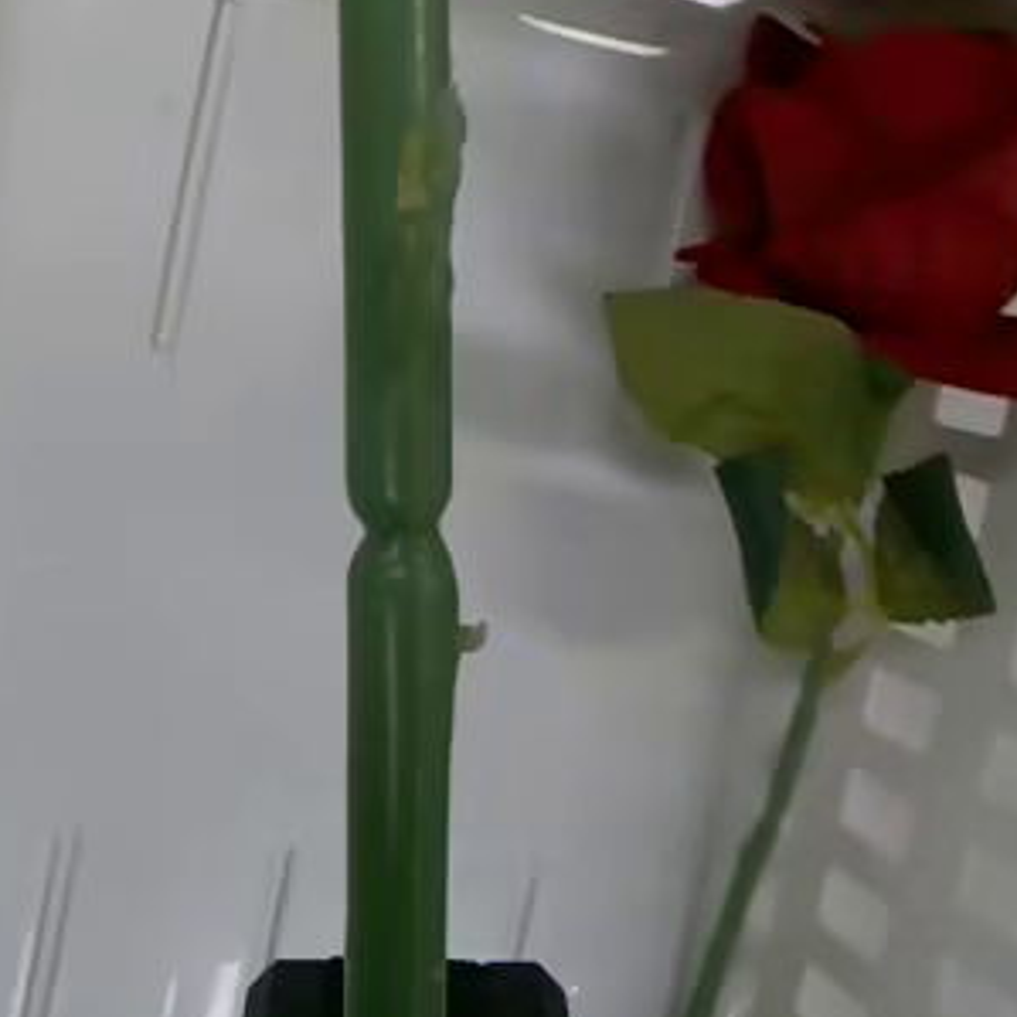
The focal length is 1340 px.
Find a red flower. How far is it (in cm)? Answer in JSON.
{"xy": [909, 192], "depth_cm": 25.0}
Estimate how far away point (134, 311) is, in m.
0.28
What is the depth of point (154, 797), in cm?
28.7
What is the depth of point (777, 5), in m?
0.30
